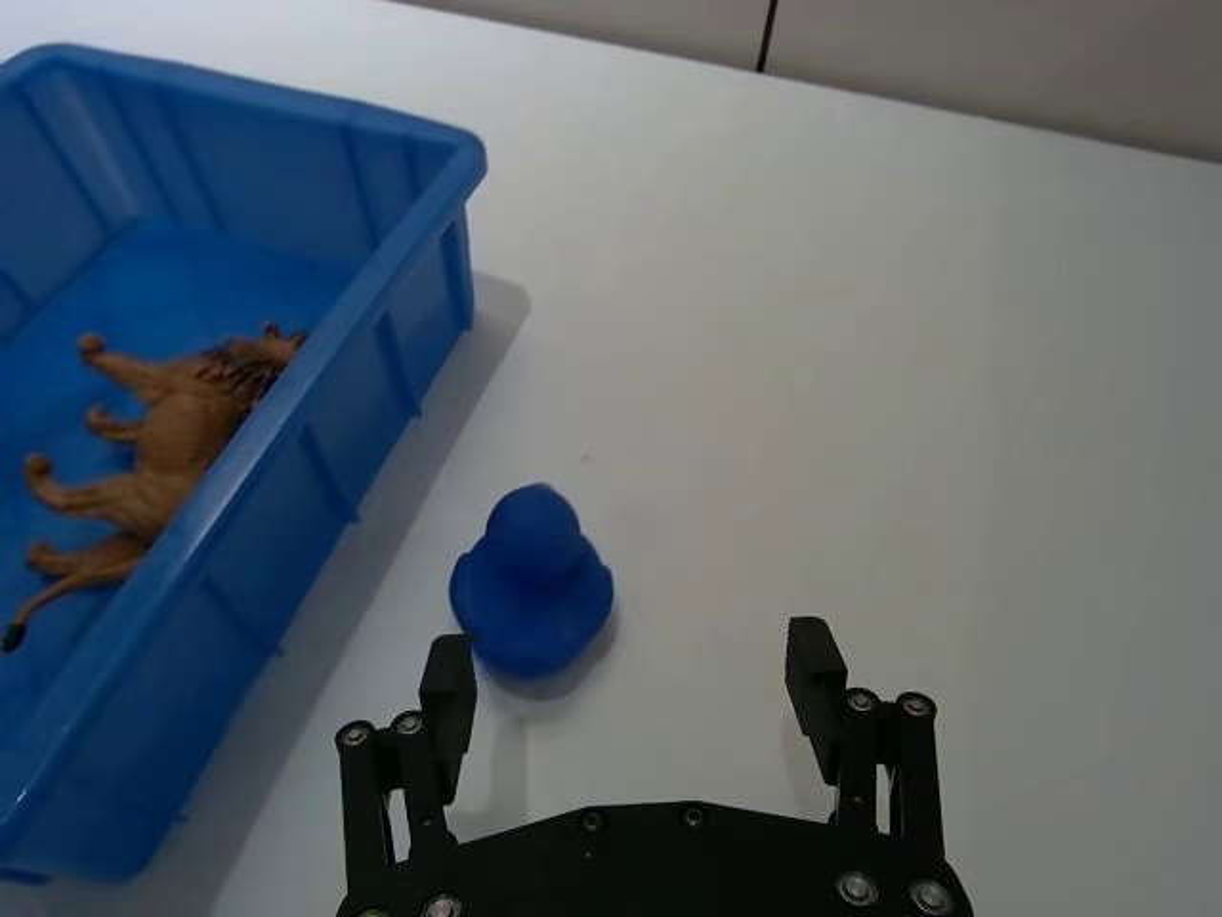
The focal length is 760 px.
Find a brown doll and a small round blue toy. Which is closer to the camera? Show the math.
Brown doll: pixel (201, 396), depth ≈ 23.4 cm
Small round blue toy: pixel (531, 591), depth ≈ 20.9 cm
Compare the depths: 20.9 < 23.4
Closer to the camera: small round blue toy
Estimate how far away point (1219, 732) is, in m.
0.223
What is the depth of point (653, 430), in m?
0.280
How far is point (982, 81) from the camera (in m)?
0.410
